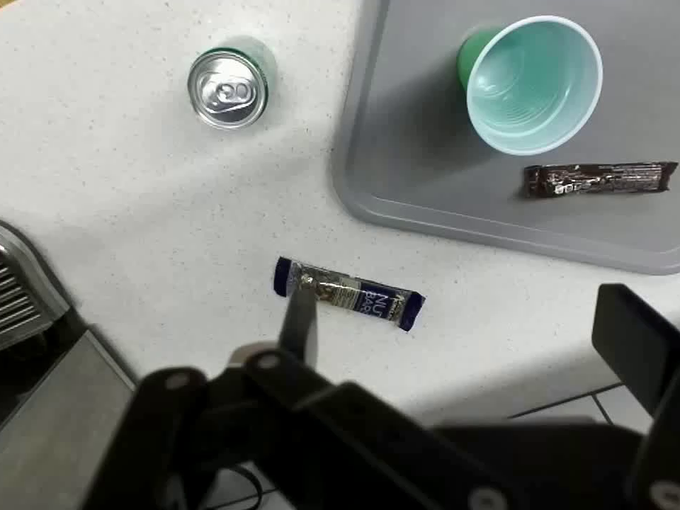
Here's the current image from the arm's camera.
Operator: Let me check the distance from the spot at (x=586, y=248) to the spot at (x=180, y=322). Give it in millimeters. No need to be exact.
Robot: My estimate is 449mm.
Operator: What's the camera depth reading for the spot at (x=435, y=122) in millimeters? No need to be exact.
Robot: Maybe 478mm.
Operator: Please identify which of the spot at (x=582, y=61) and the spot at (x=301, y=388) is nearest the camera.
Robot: The spot at (x=301, y=388) is closer.
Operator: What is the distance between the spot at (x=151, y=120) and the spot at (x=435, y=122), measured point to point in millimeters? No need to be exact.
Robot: About 261mm apart.
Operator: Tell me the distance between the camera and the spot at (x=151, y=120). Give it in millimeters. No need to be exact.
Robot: 479mm from the camera.
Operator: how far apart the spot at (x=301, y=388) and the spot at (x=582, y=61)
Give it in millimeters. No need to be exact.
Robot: roughly 350mm
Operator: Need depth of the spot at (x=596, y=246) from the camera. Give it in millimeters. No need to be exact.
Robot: Roughly 538mm from the viewpoint.
